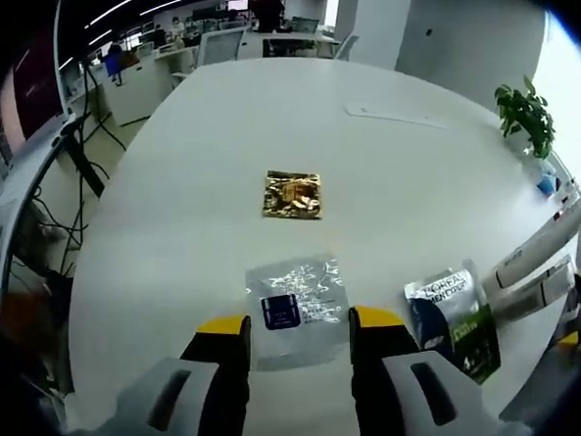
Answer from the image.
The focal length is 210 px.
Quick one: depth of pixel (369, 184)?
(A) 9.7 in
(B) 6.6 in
A
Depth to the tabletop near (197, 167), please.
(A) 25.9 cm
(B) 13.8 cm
A
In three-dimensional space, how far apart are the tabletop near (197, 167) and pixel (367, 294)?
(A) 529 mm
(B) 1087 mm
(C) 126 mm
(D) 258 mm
D
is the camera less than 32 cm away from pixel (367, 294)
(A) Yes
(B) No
A
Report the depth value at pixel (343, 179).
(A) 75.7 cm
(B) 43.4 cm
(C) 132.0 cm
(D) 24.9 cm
D
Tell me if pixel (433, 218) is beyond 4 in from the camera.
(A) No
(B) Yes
B
